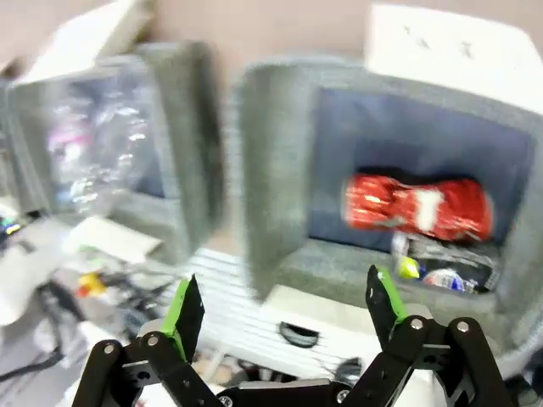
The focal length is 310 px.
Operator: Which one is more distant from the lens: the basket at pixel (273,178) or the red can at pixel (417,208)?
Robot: basket
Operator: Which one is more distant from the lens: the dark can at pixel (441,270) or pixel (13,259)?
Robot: pixel (13,259)
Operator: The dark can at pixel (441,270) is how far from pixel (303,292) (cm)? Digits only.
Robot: 13.8
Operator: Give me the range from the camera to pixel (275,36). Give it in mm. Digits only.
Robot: 255
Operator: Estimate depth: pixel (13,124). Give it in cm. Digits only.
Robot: 30.1
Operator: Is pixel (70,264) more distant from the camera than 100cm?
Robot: No.
